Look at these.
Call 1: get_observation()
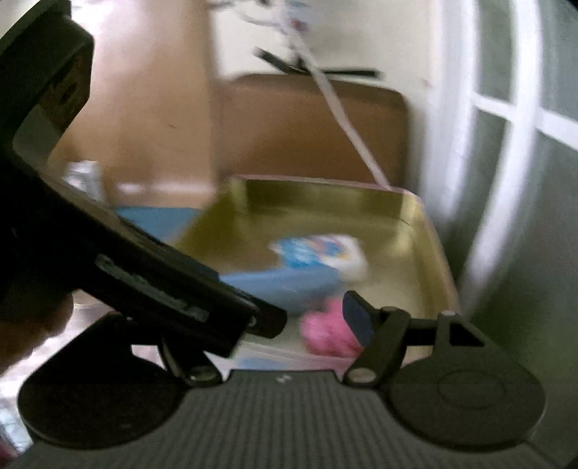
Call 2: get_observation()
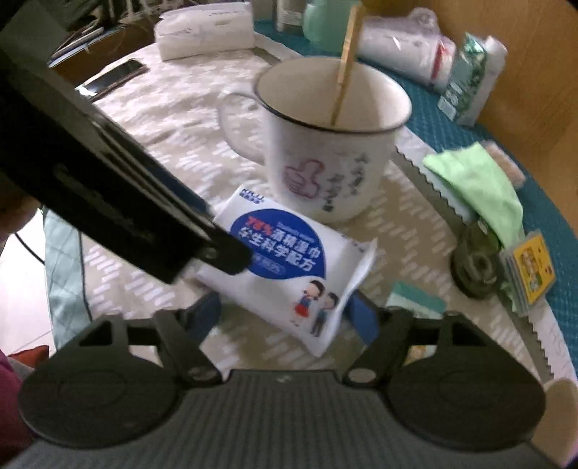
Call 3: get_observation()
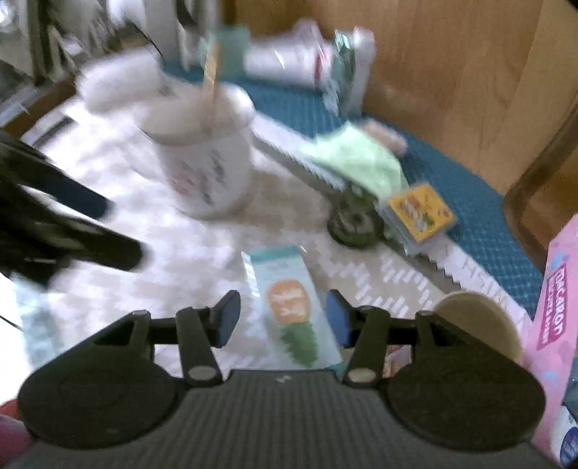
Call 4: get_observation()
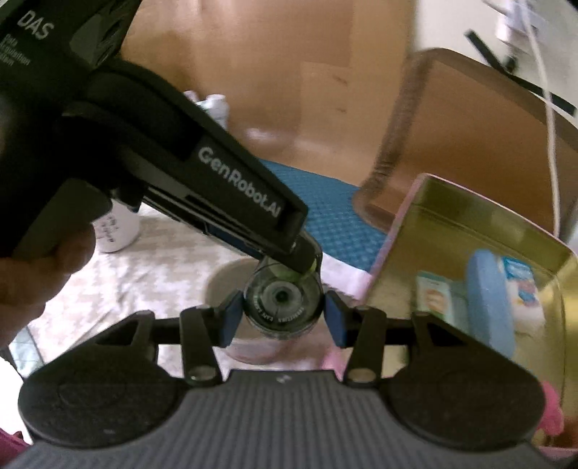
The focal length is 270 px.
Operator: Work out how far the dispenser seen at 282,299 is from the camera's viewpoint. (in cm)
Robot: 12.5 centimeters
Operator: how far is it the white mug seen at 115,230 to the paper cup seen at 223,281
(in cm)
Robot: 18.1 centimeters
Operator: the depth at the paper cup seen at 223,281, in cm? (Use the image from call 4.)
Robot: 22.5 centimeters
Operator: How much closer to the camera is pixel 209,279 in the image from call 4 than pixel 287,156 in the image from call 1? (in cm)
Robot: 26.6 centimeters
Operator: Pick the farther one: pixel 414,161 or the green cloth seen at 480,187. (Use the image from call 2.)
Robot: pixel 414,161
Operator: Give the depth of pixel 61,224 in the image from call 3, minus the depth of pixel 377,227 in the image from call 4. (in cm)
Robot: -28.7 centimeters
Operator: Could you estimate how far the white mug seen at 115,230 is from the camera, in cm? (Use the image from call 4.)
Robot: 29.2 centimeters
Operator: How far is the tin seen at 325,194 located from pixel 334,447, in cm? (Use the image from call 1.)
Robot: 43.2 centimeters
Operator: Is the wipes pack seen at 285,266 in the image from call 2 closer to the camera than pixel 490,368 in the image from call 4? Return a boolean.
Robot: false
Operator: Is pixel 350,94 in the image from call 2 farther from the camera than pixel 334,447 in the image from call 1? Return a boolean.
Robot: true
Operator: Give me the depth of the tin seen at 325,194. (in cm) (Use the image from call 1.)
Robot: 45.1 centimeters
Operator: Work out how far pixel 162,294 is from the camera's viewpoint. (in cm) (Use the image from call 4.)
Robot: 26.8 centimeters
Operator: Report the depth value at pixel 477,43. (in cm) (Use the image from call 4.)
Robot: 23.5 centimeters
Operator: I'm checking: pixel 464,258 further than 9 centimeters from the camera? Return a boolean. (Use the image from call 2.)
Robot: true
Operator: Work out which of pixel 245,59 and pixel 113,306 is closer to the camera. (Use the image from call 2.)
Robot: pixel 113,306
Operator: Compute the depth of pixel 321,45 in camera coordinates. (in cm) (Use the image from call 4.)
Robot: 35.5 centimeters
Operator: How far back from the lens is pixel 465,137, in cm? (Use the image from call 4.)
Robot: 32.0 centimeters
